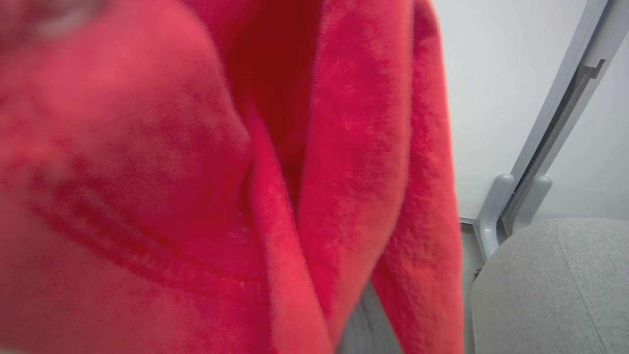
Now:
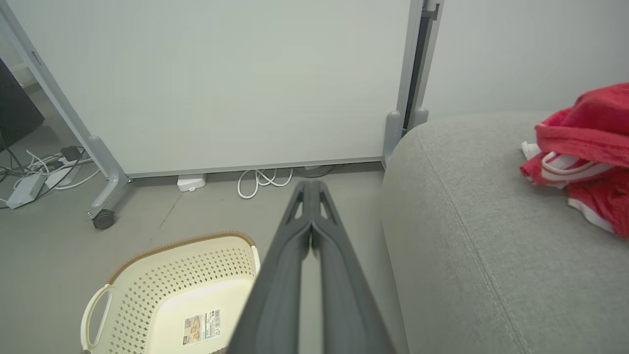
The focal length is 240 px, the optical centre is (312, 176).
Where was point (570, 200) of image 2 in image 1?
out of view
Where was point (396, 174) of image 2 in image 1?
[517, 283]
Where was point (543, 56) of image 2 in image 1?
out of view
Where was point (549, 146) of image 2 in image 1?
out of view
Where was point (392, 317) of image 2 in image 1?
out of view
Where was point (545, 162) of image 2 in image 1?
out of view
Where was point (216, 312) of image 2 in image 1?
out of view
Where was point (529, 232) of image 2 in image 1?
out of view
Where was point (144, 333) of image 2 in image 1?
out of view
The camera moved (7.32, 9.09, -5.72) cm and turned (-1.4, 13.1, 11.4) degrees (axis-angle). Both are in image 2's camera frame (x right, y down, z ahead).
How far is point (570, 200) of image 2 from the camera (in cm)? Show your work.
Match in image 1: out of view, so can't triangulate
Depth by eye ≈ 23.2 cm
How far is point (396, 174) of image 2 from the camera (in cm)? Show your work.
Match in image 1: (517, 283)
Lens distortion: too large to triangulate
Depth by eye ≈ 43.7 cm
